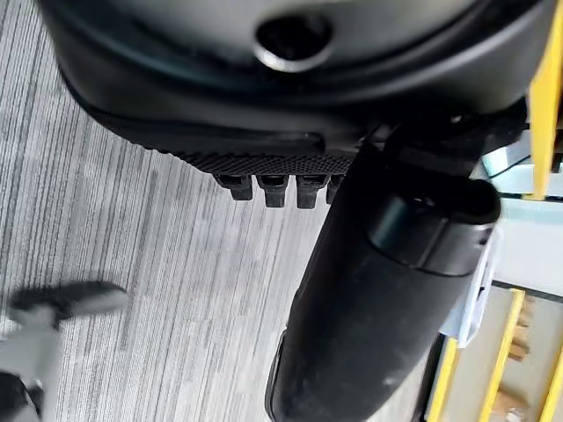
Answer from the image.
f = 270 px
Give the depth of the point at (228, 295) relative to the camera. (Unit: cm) About 76.8 cm.
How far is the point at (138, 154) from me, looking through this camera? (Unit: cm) About 52.8 cm.
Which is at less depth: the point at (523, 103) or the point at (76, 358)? The point at (523, 103).
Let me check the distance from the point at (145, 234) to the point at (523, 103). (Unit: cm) About 63.1 cm.
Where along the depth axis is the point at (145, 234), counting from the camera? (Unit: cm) About 56.7 cm.
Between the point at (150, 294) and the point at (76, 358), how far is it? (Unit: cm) About 16.6 cm.
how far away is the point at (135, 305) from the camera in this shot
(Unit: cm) About 58.2 cm.
